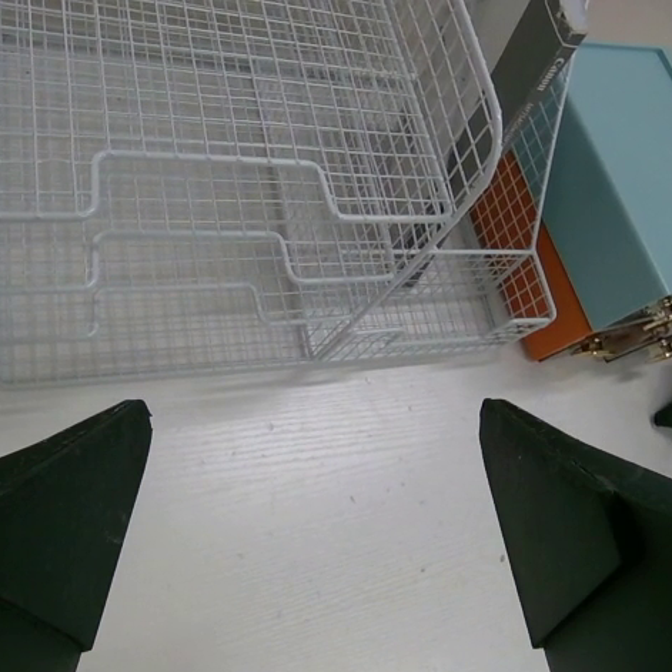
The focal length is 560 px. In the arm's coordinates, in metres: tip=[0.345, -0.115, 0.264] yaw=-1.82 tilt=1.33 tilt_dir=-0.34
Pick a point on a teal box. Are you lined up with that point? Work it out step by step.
Teal box: at (652, 214)
Where the gripper would land, going straight down: (198, 525)
Error right in the image ≈ 0.294 m
Error up in the image ≈ 0.212 m
Image right, in the arm's axes = (cos(yaw), sin(yaw)) = (cos(-1.82), sin(-1.82)) = (-0.247, -0.969)
Image up, in the arm's axes = (-sin(yaw), cos(yaw)) = (0.969, -0.247)
Move = error right * image right + error up * image up = 0.294 * (-0.247, -0.969) + 0.212 * (0.969, -0.247) = (0.133, -0.337) m
New position = tip + move = (0.345, -0.115) + (0.133, -0.337) = (0.478, -0.452) m
Length of the move = sqrt(0.133^2 + (-0.337)^2) = 0.362 m
Lined up (within 0.02 m)? 0.362 >= 0.02, so no
